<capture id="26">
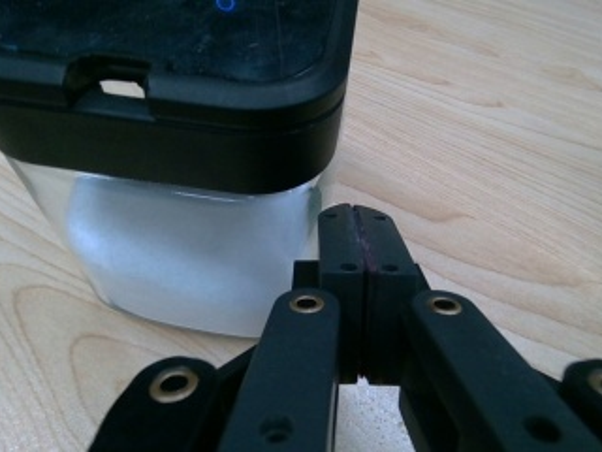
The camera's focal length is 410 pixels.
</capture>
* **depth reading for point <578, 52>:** 27 centimetres
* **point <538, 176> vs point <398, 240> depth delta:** 10 centimetres
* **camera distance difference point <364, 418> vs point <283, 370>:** 6 centimetres
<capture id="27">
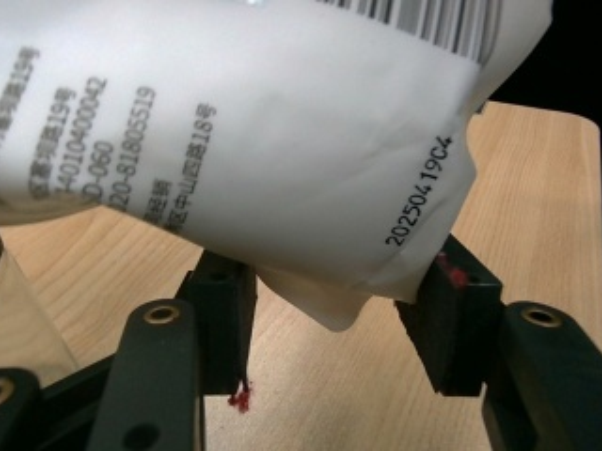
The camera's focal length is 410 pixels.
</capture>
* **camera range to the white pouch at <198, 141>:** 5 centimetres
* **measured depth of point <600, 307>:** 18 centimetres
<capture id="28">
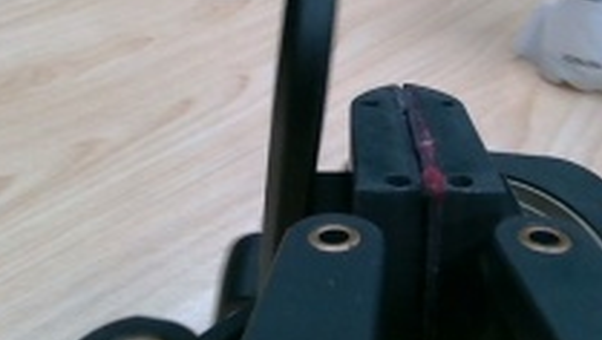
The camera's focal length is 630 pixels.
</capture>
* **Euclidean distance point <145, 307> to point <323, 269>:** 17 centimetres
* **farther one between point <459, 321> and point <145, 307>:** point <145, 307>
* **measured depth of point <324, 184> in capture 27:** 6 centimetres
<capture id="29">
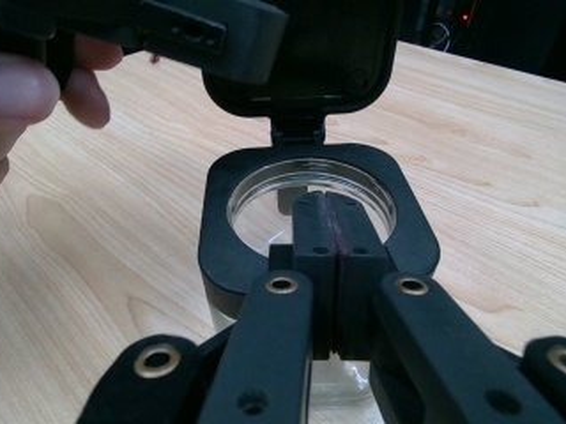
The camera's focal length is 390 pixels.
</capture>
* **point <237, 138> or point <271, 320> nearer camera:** point <271, 320>
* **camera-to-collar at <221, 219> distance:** 11 centimetres
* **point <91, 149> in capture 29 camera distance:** 31 centimetres
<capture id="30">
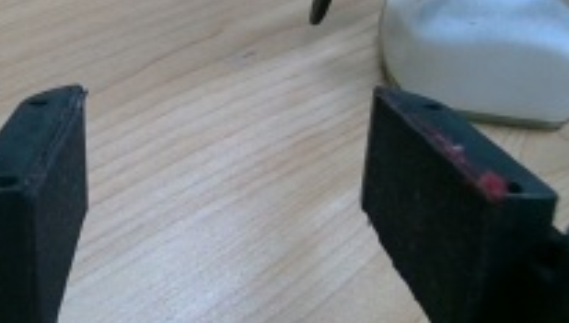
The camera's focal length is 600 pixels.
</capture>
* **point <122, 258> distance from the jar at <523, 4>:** 15 centimetres
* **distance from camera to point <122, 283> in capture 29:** 21 centimetres
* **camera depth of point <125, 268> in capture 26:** 11 centimetres
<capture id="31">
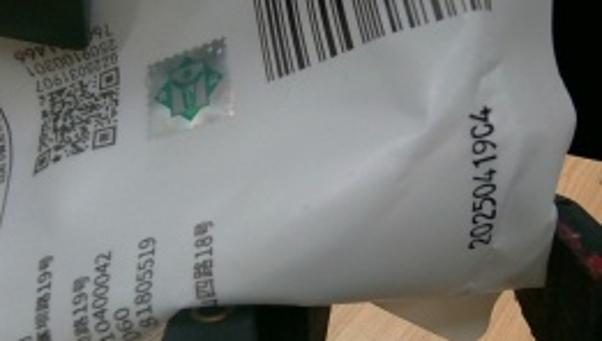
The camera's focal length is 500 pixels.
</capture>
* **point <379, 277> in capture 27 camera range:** 7 centimetres
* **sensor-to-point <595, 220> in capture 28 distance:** 15 centimetres
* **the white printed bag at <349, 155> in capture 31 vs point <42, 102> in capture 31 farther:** point <42, 102> in capture 31
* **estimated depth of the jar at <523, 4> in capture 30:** 21 centimetres
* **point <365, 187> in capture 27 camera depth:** 6 centimetres
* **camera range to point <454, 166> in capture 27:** 6 centimetres
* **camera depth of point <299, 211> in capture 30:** 20 centimetres
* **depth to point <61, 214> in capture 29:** 25 centimetres
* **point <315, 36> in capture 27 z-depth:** 5 centimetres
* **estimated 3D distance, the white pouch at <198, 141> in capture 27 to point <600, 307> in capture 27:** 20 centimetres
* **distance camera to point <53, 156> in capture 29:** 30 centimetres
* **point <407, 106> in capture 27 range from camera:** 6 centimetres
